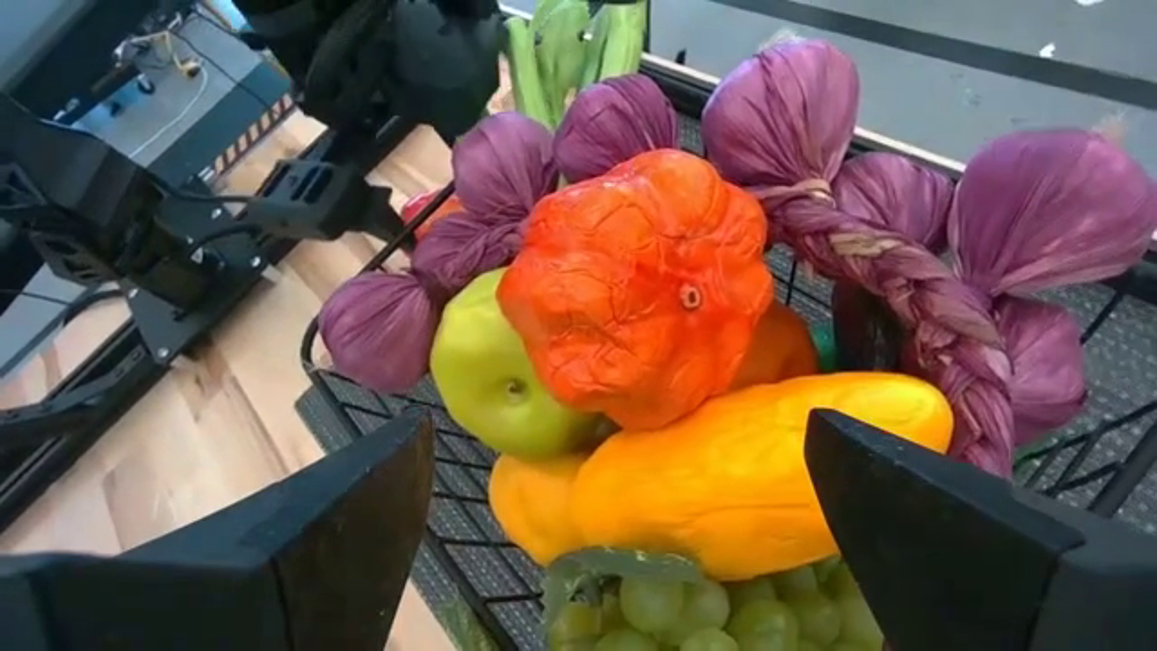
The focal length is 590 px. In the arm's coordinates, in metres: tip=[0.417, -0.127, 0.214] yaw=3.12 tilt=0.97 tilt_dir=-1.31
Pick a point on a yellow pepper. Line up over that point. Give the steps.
Yellow pepper: at (742, 472)
Spot straight below the gripper: (701, 516)
Offset right in the picture ≈ 0.014 m
Offset up in the picture ≈ 0.010 m
Picture right, in the arm's axes = (cos(yaw), sin(yaw)) = (cos(3.12), sin(3.12)) = (-1.000, 0.022)
Picture up, in the arm's axes = (-sin(yaw), cos(yaw)) = (-0.022, -1.000)
Move = offset right × picture right + offset up × picture up = 0.014 × (-1.000, 0.022) + 0.010 × (-0.022, -1.000) = (-0.014, -0.010) m
Target = tip + move = (0.417, -0.127) + (-0.014, -0.010) = (0.403, -0.137) m
Length of the move = √((-0.014)² + (-0.010)²) = 0.017 m
Lined up before moving (within 0.02 m)? 0.017 < 0.02, so yes
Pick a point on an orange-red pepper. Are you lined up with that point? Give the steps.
Orange-red pepper: at (631, 297)
Spot straight below the gripper: (701, 516)
Offset right in the picture ≈ -0.003 m
Offset up in the picture ≈ 0.044 m
Picture right, in the arm's axes = (cos(yaw), sin(yaw)) = (cos(3.12), sin(3.12)) = (-1.000, 0.022)
Picture up, in the arm's axes = (-sin(yaw), cos(yaw)) = (-0.022, -1.000)
Move = offset right × picture right + offset up × picture up = -0.003 × (-1.000, 0.022) + 0.044 × (-0.022, -1.000) = (0.002, -0.044) m
Target = tip + move = (0.417, -0.127) + (0.002, -0.044) = (0.419, -0.171) m
Length of the move = √(0.002² + (-0.044)²) = 0.044 m
Lined up (within 0.02 m)? 0.044 ≥ 0.02, so no
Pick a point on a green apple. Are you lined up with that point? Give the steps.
Green apple: at (489, 369)
Spot straight below the gripper: (701, 516)
Offset right in the picture ≈ -0.065 m
Offset up in the picture ≈ 0.053 m
Picture right, in the arm's axes = (cos(yaw), sin(yaw)) = (cos(3.12), sin(3.12)) = (-1.000, 0.022)
Picture up, in the arm's axes = (-sin(yaw), cos(yaw)) = (-0.022, -1.000)
Move = offset right × picture right + offset up × picture up = -0.065 × (-1.000, 0.022) + 0.053 × (-0.022, -1.000) = (0.064, -0.054) m
Target = tip + move = (0.417, -0.127) + (0.064, -0.054) = (0.481, -0.181) m
Length of the move = √(0.064² + (-0.054)²) = 0.084 m
Lined up (within 0.02 m)? 0.084 ≥ 0.02, so no
